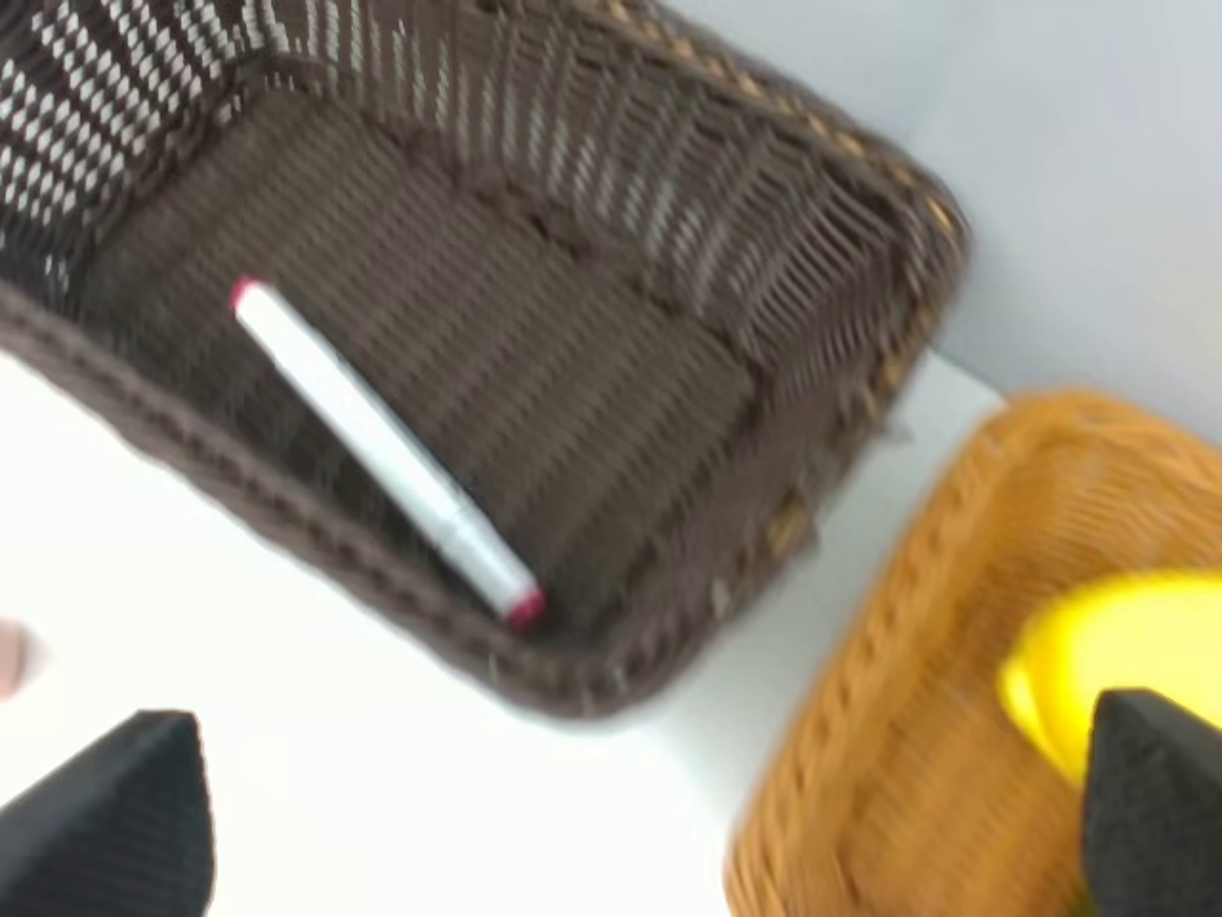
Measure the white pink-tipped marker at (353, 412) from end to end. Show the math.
Physical size ≈ 16.4 cm
Edges: (238, 282), (536, 618)
Size in the image = sqrt((536 - 238)^2 + (618 - 282)^2) = 449 px
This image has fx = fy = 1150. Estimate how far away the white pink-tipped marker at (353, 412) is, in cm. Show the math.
Depth = focal length * physical size / size in the image = 1150 * 16.4 / 449 = 42.0 cm
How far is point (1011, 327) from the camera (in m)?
0.391
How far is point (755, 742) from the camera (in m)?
0.380
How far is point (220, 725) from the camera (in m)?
0.370
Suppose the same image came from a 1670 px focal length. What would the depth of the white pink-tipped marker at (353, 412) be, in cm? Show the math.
Depth = focal length * physical size / size in the image = 1670 * 16.4 / 449 = 61.0 cm
